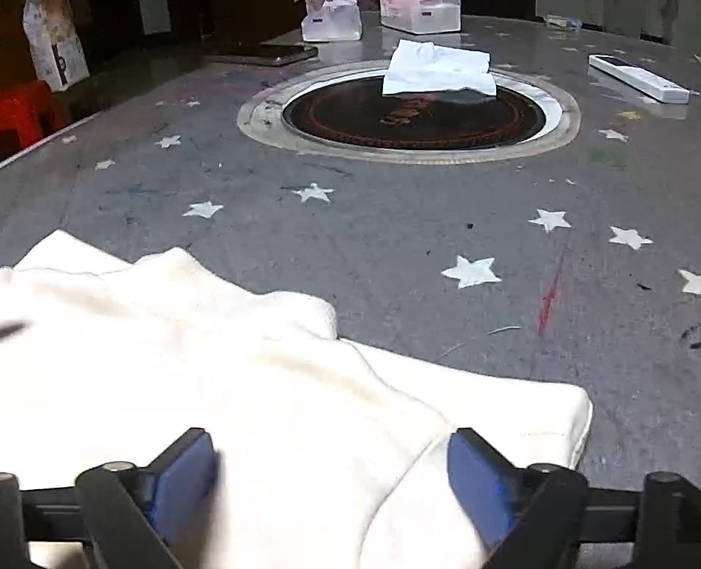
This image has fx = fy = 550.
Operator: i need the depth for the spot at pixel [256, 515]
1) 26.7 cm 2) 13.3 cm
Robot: 2)
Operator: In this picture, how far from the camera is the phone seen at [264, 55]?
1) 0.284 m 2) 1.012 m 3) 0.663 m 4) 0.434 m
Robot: 3)
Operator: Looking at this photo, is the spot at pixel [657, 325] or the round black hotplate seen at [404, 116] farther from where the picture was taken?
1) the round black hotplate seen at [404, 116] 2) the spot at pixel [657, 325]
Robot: 1)
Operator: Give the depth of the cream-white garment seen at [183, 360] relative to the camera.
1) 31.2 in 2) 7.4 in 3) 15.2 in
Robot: 2)
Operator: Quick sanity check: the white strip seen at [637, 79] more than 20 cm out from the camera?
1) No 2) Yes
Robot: 2)
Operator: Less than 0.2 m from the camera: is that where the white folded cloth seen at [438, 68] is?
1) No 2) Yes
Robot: 1)
